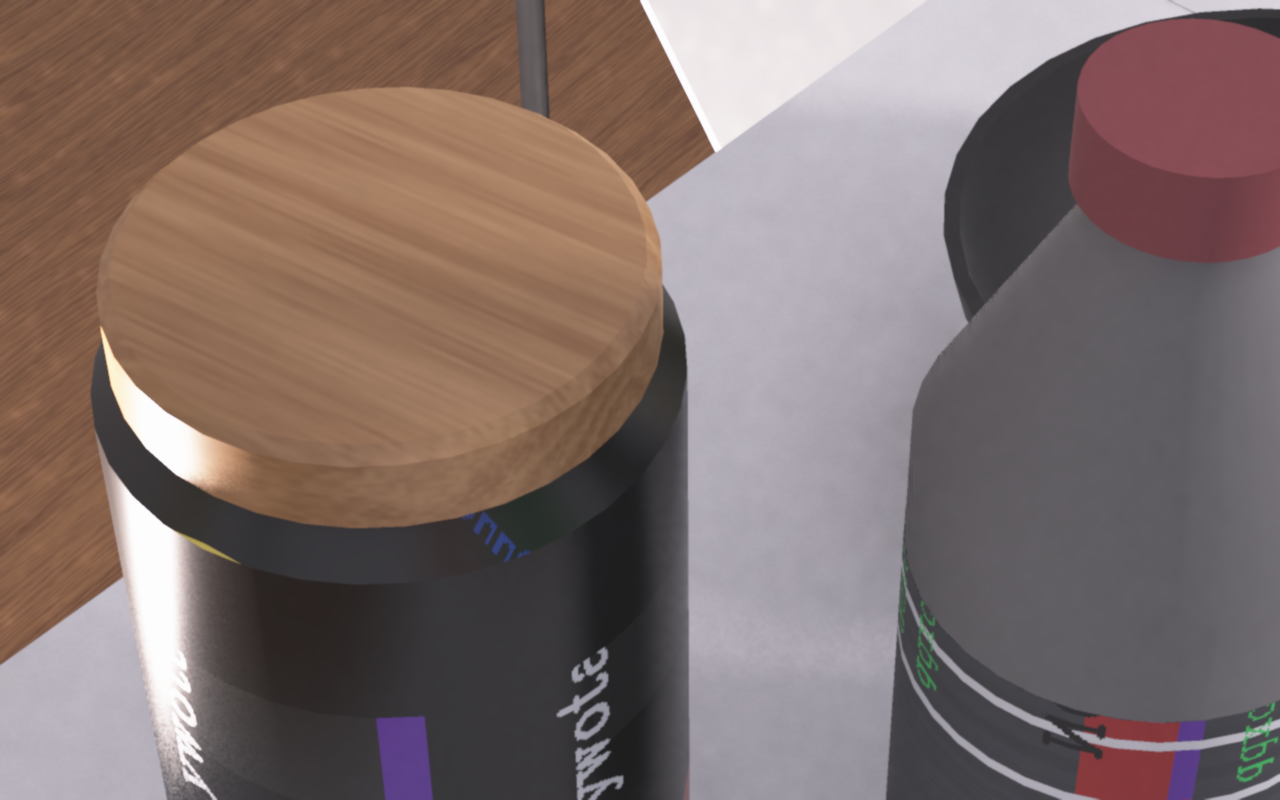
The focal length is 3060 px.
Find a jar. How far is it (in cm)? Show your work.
Pixel: (400, 459)
Endpoints: (98, 445), (687, 442)
Span in pixels = sqrt((687 - 98)^2 + (445 - 442)^2) = 589 px
Real span: about 7.9 cm
Distance = focal length * real span / span in pixels = 3060 * 7.9 / 589 = 41.0 cm
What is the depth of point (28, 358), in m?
2.58
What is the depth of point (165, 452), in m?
0.39
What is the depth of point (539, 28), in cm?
109.3
